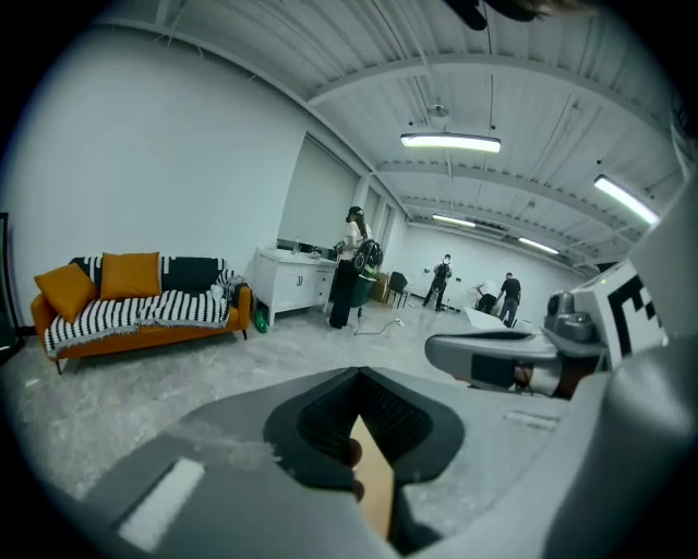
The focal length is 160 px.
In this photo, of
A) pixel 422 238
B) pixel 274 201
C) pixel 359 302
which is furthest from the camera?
pixel 422 238

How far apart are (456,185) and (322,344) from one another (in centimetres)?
353.0

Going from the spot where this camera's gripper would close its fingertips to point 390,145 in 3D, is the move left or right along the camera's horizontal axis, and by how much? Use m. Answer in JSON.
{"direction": "right", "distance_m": 0.589}

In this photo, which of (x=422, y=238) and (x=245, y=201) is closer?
(x=245, y=201)

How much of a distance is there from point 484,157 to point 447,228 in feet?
9.241

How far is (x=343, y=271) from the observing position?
75.46 inches

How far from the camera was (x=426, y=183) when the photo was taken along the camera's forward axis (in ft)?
9.586

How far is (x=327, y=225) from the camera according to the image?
2.730m

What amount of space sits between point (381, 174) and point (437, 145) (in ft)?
5.113

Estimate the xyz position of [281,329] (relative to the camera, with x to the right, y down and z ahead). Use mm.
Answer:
(-784, 500, 1690)

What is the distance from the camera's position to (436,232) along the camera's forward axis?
178.74 inches

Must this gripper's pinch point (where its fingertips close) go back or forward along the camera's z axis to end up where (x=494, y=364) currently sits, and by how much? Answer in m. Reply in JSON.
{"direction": "back", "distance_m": 0.031}

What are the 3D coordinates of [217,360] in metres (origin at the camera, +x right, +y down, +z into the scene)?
(-1.039, 0.591, 0.979)

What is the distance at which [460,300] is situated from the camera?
4.302 m

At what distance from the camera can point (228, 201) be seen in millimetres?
1316

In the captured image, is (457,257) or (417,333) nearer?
(417,333)

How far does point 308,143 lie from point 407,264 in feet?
13.699

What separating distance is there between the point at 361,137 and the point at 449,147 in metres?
1.327

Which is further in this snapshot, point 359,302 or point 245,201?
point 359,302

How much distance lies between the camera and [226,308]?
3.598ft

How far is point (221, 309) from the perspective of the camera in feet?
3.491

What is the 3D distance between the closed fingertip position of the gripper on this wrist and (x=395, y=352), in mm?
1907

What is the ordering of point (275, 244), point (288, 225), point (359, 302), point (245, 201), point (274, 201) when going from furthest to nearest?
1. point (359, 302)
2. point (288, 225)
3. point (275, 244)
4. point (274, 201)
5. point (245, 201)

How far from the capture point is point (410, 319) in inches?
118.01

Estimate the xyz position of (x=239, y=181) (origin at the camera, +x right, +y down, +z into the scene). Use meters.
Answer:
(-1.165, -1.047, 1.325)

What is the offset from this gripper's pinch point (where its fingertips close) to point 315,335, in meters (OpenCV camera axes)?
(-0.424, 0.523, 1.642)

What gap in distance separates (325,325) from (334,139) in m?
2.749
